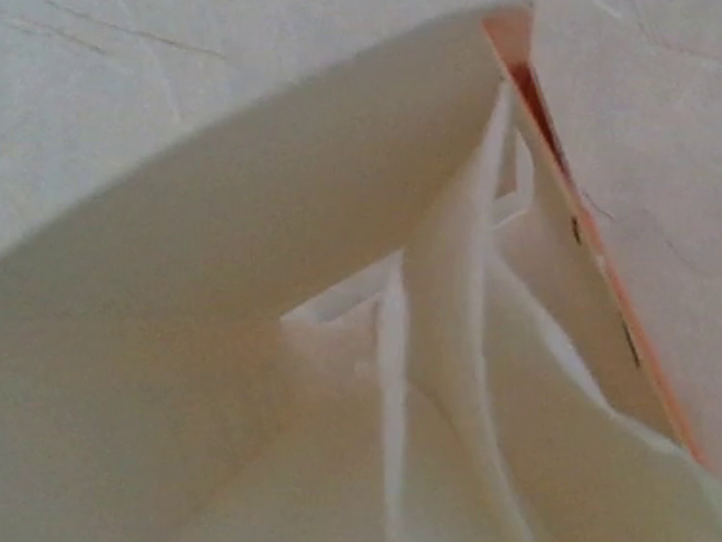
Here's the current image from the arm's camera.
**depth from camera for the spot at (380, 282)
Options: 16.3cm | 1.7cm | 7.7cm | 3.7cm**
16.3cm

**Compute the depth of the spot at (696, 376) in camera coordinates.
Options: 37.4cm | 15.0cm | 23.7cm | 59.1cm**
15.0cm

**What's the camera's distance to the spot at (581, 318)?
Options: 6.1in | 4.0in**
6.1in

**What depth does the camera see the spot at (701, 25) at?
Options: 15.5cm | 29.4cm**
15.5cm

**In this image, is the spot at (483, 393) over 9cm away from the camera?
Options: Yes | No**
Yes

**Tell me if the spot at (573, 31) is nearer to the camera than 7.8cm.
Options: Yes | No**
No

